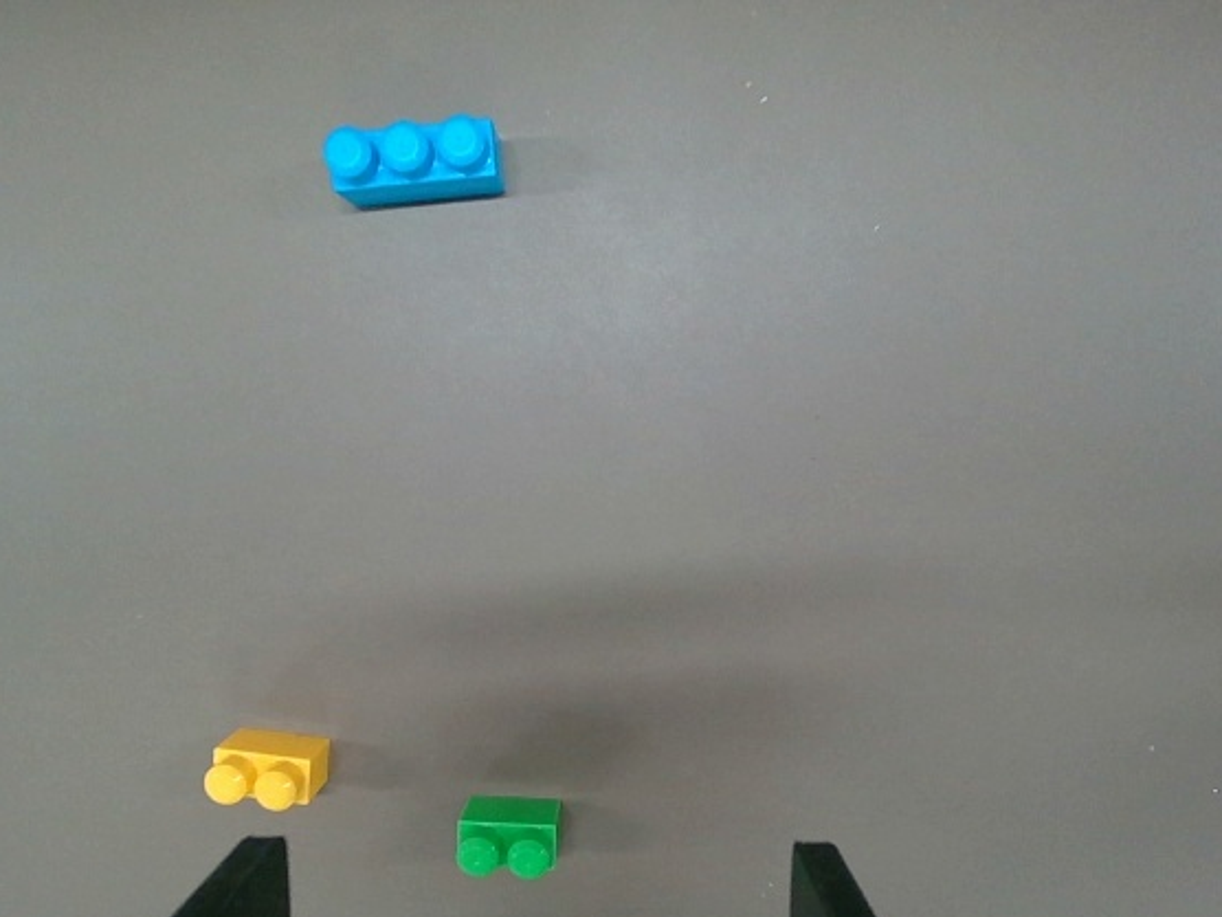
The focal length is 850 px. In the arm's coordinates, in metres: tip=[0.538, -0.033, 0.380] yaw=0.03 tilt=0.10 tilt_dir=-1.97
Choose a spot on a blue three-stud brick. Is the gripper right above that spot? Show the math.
Blue three-stud brick: at (407, 163)
Where the gripper would land: (607, 526)
Offset right in the image ~ -0.105 m
Offset up in the image ~ 0.212 m
Image right, in the arm's axes = (cos(yaw), sin(yaw)) = (cos(0.03), sin(0.03)) = (1.000, 0.030)
Image up, in the arm's axes = (-sin(yaw), cos(yaw)) = (-0.030, 1.000)
Move = offset right * image right + offset up * image up = -0.105 * (1.000, 0.030) + 0.212 * (-0.030, 1.000) = (-0.111, 0.209) m
Target = tip + move = (0.538, -0.033) + (-0.111, 0.209) = (0.427, 0.176) m
Length of the move = sqrt((-0.111)**2 + 0.209**2) = 0.237 m
Lined up (within 0.02 m)? 0.237 >= 0.02, so no
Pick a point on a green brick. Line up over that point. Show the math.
Green brick: at (506, 830)
Where the gripper would land: (607, 526)
Offset right in the image ~ -0.067 m
Offset up in the image ~ -0.187 m
Image right, in the arm's axes = (cos(yaw), sin(yaw)) = (cos(0.03), sin(0.03)) = (1.000, 0.030)
Image up, in the arm's axes = (-sin(yaw), cos(yaw)) = (-0.030, 1.000)
Move = offset right * image right + offset up * image up = -0.067 * (1.000, 0.030) + (-0.187) * (-0.030, 1.000) = (-0.061, -0.189) m
Target = tip + move = (0.538, -0.033) + (-0.061, -0.189) = (0.477, -0.222) m
Length of the move = sqrt((-0.061)**2 + (-0.189)**2) = 0.199 m
Already lined up (within 0.02 m)? 0.199 >= 0.02, so no
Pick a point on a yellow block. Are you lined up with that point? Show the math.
Yellow block: at (271, 768)
Where the gripper would land: (607, 526)
Offset right in the image ~ -0.212 m
Offset up in the image ~ -0.143 m
Image right, in the arm's axes = (cos(yaw), sin(yaw)) = (cos(0.03), sin(0.03)) = (1.000, 0.030)
Image up, in the arm's axes = (-sin(yaw), cos(yaw)) = (-0.030, 1.000)
Move = offset right * image right + offset up * image up = -0.212 * (1.000, 0.030) + (-0.143) * (-0.030, 1.000) = (-0.208, -0.149) m
Target = tip + move = (0.538, -0.033) + (-0.208, -0.149) = (0.330, -0.182) m
Length of the move = sqrt((-0.208)**2 + (-0.149)**2) = 0.256 m
Lined up (within 0.02 m)? 0.256 >= 0.02, so no
